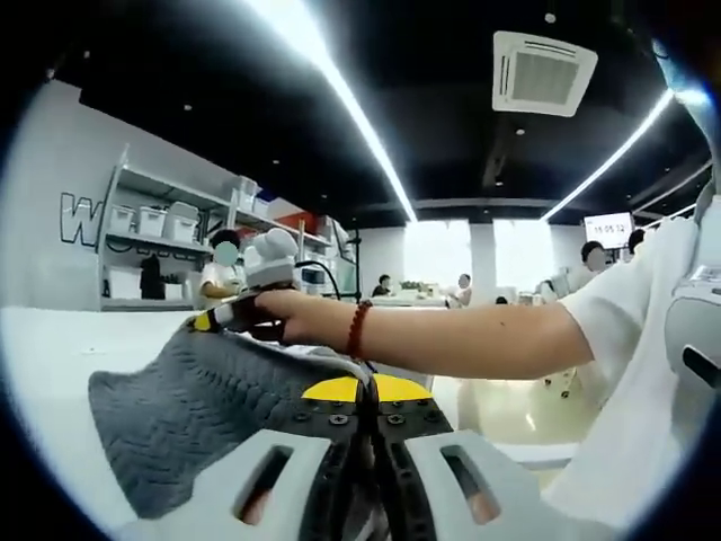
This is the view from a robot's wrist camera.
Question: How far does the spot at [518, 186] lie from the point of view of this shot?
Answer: 344 cm

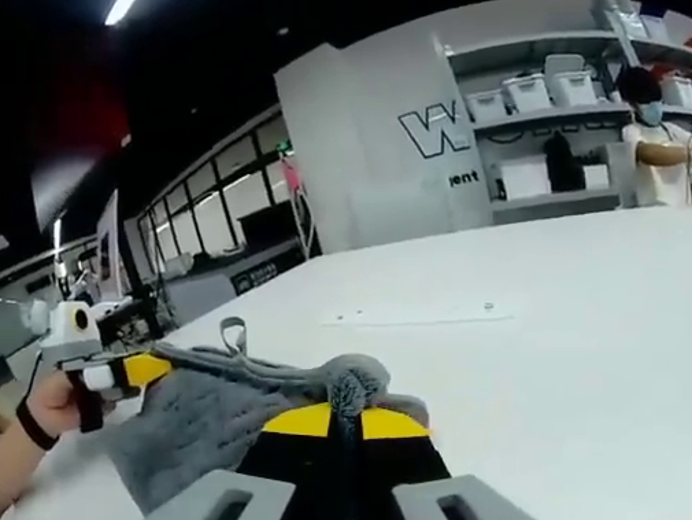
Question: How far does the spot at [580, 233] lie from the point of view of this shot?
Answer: 36 cm

